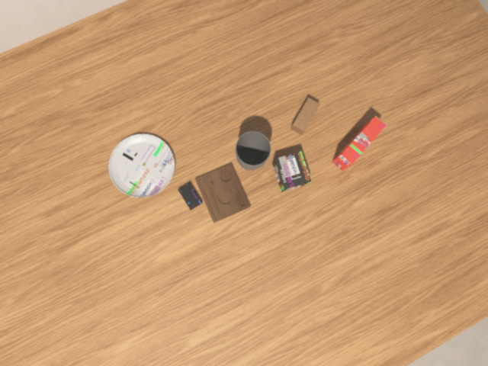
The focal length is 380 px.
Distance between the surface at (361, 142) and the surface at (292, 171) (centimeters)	16.3 centimetres
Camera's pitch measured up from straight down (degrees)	10 deg
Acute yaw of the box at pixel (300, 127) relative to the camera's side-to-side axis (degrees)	60 deg
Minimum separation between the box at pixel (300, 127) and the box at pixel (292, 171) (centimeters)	5.1 centimetres
